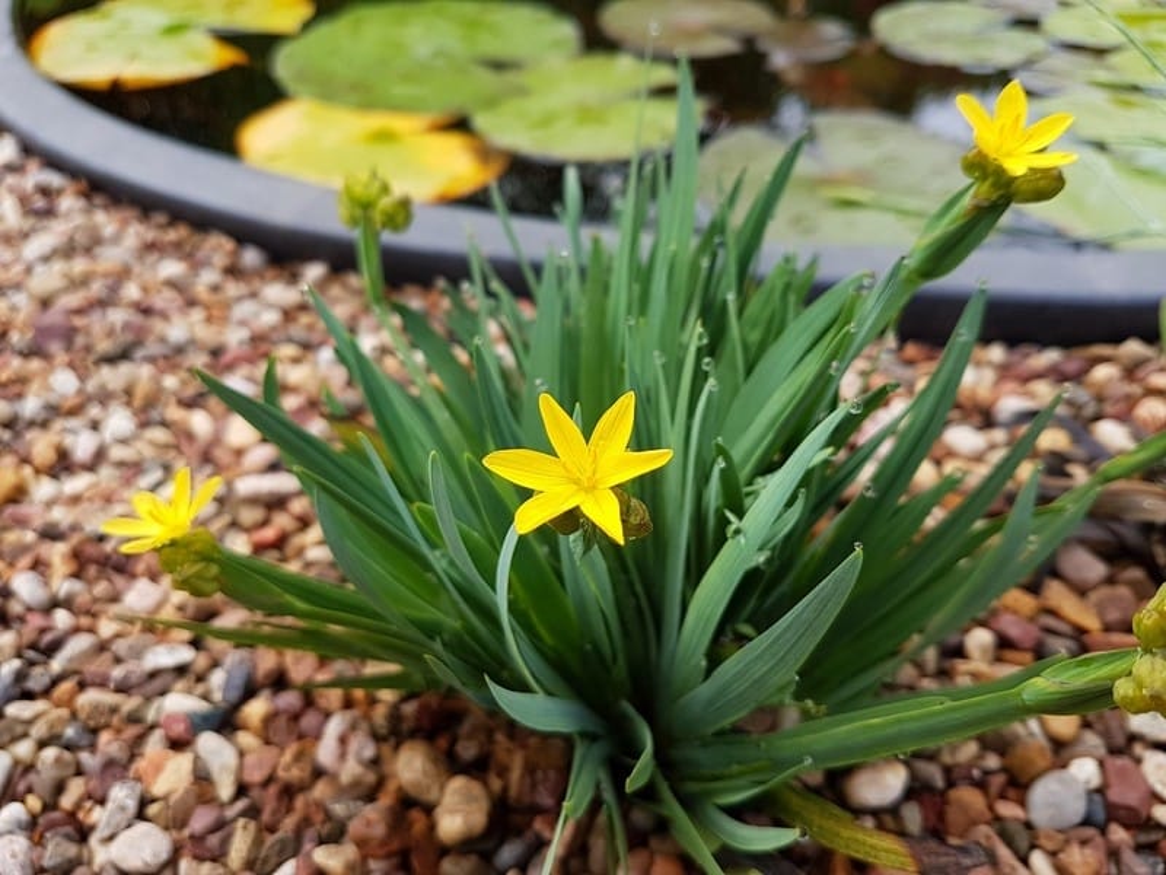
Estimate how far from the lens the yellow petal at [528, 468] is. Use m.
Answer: About 0.252 m from the camera.
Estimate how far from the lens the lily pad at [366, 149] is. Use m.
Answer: About 0.572 m from the camera.
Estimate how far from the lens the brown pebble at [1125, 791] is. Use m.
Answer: About 0.346 m from the camera.
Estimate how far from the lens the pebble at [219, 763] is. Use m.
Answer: About 0.353 m from the camera.
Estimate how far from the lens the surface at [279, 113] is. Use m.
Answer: About 0.600 m from the camera.
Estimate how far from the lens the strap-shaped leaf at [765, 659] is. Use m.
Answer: About 0.285 m from the camera.
